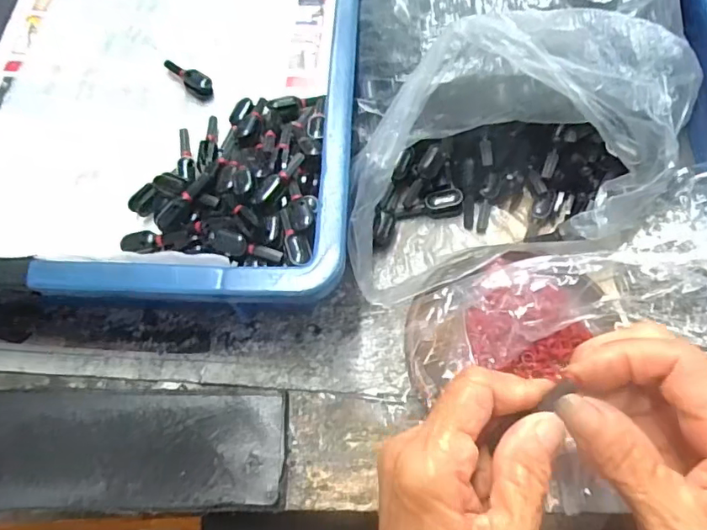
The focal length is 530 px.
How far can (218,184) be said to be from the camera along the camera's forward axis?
321 millimetres

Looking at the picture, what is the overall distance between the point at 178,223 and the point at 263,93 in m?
0.121

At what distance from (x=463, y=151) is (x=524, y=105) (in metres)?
0.045

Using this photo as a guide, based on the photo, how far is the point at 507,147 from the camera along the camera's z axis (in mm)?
328

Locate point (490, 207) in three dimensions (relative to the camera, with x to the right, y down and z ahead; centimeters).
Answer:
(8.7, -3.7, 33.4)

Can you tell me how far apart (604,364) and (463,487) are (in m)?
0.072

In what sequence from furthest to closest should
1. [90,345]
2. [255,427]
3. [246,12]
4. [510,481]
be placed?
[246,12] > [90,345] > [255,427] > [510,481]

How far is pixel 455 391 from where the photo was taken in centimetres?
19.5

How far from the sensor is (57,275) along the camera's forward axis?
0.807ft

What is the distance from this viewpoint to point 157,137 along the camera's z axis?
364 mm

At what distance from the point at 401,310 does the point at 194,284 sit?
123mm

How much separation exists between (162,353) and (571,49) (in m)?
0.278

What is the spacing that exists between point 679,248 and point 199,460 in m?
0.280

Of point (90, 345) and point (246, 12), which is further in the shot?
point (246, 12)

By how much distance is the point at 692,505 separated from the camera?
0.178 m

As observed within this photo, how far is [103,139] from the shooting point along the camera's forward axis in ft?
1.195

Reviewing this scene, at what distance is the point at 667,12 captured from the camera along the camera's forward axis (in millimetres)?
314

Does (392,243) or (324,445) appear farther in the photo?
(392,243)

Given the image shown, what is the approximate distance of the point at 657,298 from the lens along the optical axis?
28.9 centimetres

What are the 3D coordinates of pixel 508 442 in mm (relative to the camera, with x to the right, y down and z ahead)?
(57, 65, 194)

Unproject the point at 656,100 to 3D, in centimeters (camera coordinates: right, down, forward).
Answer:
(15.4, -8.3, 26.7)

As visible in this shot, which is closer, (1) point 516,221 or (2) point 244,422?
(2) point 244,422

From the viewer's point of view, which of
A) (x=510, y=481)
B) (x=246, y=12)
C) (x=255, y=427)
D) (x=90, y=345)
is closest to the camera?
(x=510, y=481)
